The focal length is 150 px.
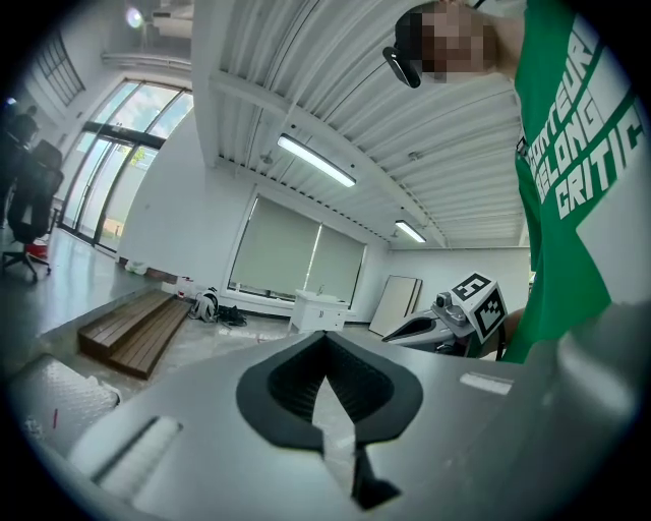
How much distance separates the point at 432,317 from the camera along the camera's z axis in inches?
8.54

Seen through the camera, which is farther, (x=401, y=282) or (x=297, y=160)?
(x=401, y=282)

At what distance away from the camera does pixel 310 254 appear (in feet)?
12.733

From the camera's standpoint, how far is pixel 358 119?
134.9 cm

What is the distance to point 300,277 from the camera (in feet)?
12.302

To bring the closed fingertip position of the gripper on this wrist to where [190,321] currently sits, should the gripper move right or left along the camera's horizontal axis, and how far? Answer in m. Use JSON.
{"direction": "left", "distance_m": 1.996}

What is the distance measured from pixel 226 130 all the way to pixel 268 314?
11.678 ft

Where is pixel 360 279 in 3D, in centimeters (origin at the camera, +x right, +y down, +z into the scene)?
(111.1, 68.7, 467.4)

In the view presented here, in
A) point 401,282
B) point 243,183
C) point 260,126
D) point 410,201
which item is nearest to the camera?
point 260,126

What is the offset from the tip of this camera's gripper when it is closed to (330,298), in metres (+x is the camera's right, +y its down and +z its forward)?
(0.101, 0.799, 2.983)

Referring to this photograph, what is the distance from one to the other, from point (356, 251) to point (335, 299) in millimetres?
2046

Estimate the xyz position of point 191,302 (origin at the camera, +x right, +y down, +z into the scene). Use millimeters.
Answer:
(-2486, 853, 2291)

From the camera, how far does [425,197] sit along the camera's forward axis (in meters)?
2.310

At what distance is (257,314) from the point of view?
119.35 inches

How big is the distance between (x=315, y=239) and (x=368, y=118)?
2.928 meters

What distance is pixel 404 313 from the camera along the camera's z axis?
366.2cm

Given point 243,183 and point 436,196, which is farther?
point 243,183

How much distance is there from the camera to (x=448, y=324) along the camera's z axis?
0.184m

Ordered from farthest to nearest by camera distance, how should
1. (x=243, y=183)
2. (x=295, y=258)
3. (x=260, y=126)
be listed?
(x=295, y=258)
(x=243, y=183)
(x=260, y=126)

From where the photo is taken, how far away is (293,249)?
3.634m

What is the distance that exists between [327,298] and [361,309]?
6.960ft

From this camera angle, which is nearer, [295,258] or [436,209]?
[436,209]

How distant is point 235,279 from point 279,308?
3.770ft

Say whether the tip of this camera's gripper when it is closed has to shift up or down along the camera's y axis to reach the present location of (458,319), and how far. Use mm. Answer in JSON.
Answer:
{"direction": "down", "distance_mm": 36}

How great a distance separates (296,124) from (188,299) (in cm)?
327.7

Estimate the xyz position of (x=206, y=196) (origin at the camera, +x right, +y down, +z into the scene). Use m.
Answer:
(-2.307, -1.185, 2.476)

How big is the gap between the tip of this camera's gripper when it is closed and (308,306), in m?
2.564
